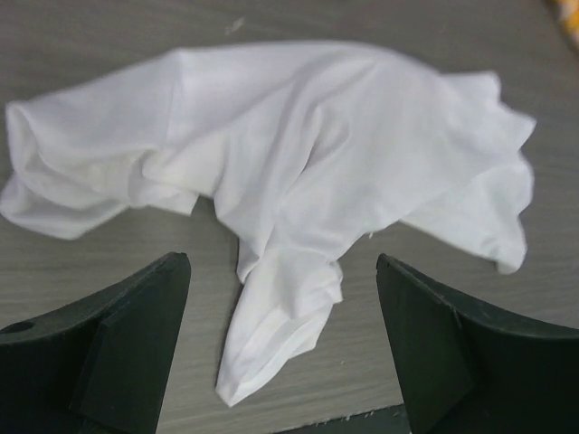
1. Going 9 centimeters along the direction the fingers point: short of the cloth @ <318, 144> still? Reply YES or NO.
YES
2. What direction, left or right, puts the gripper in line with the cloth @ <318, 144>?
Right
